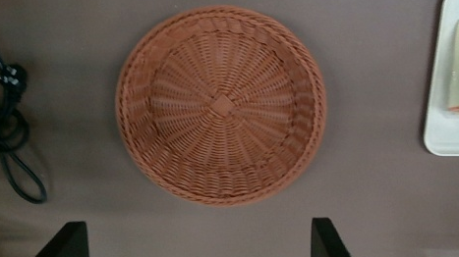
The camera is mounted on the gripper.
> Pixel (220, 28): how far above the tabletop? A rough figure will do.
Approx. 25mm.
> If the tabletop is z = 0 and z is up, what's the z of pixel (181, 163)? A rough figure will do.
Approx. 16mm.
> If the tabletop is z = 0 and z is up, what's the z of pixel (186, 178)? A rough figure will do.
Approx. 30mm.
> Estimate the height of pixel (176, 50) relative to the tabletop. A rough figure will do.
Approx. 18mm.
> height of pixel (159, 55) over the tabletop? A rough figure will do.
Approx. 28mm.
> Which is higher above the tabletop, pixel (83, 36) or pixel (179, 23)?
Pixel (179, 23).
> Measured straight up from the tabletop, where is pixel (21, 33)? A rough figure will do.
Approx. 0mm.
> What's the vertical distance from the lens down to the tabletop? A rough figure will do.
Approx. 569mm.
